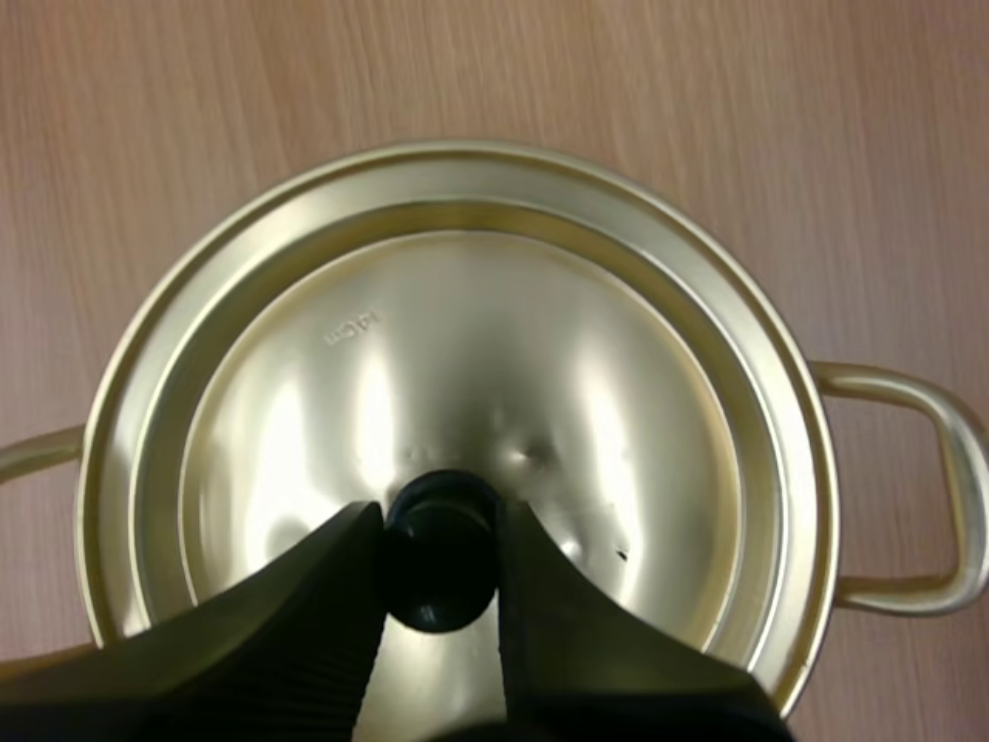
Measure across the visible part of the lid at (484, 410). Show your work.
Actual size ≈ 16.5 cm
Edges: (107, 373), (828, 445)
Size in pixels = √((828 − 107)² + (445 − 373)²) = 725 px
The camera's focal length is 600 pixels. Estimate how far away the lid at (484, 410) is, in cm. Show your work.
Distance from the camera = focal length × actual size ÷ size in pixels = 600 × 16.5 ÷ 725 = 13.7 cm
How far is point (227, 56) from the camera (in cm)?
20.5
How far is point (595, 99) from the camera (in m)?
0.204
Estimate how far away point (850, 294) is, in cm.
20.3
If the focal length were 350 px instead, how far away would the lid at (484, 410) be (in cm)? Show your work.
Distance from the camera = focal length × actual size ÷ size in pixels = 350 × 16.5 ÷ 725 = 8.0 cm
